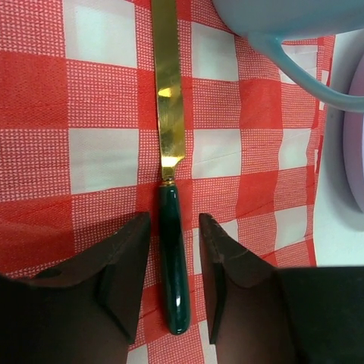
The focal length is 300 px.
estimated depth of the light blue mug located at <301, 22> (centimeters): 12.9
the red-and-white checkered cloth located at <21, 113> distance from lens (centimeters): 11.3
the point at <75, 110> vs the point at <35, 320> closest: point at <35, 320>
